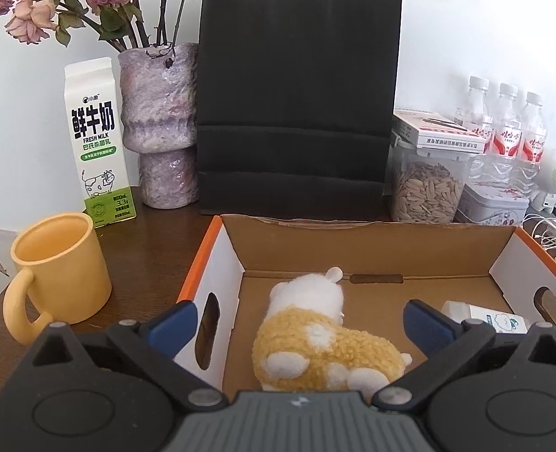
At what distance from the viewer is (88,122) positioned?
1.161 ft

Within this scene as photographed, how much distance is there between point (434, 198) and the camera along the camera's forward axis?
40.9 centimetres

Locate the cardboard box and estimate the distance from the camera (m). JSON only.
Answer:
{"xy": [371, 246], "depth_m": 0.309}

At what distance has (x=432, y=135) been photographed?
0.331 m

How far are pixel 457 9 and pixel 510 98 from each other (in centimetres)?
17.1

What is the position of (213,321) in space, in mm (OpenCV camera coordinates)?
(-49, 71, 233)

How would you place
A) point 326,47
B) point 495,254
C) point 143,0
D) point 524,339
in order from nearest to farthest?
point 524,339 → point 495,254 → point 326,47 → point 143,0

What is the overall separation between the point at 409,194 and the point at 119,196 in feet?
1.320

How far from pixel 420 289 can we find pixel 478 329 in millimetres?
247

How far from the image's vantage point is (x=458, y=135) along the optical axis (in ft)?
1.084

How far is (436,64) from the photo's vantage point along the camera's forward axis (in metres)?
0.421

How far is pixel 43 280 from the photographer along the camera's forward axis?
22.6cm

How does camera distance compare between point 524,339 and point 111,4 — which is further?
point 111,4

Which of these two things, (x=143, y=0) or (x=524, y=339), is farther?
(x=143, y=0)

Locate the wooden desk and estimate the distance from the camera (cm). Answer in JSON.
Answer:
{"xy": [159, 219], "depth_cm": 44.7}

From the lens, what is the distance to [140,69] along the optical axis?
14.11 inches

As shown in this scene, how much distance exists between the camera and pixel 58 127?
1.751 feet

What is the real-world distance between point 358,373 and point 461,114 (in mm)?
441

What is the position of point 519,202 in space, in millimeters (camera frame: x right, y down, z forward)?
(357, -34, 382)

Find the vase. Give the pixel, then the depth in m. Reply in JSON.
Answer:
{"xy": [161, 124], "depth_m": 0.398}

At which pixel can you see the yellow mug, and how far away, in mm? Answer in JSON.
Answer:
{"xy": [62, 269], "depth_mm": 235}

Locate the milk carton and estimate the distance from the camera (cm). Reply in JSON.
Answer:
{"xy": [97, 141], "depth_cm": 37.2}

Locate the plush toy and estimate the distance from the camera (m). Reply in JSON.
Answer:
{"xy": [325, 336], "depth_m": 0.194}
